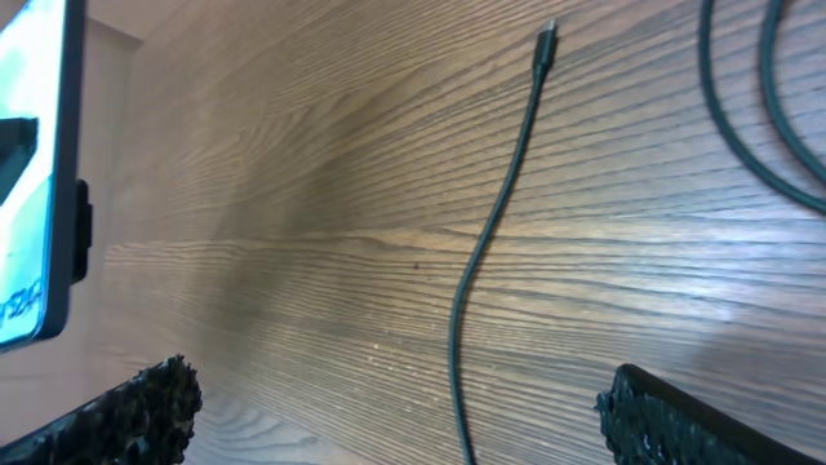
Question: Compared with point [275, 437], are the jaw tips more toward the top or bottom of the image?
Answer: top

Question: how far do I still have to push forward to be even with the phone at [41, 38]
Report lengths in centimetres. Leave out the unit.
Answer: 14.2

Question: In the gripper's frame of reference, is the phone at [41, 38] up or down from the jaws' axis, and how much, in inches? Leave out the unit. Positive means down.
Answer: -2.8

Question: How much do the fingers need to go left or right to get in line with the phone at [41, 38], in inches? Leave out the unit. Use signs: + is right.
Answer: -6.8

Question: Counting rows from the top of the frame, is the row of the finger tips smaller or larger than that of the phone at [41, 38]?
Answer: larger

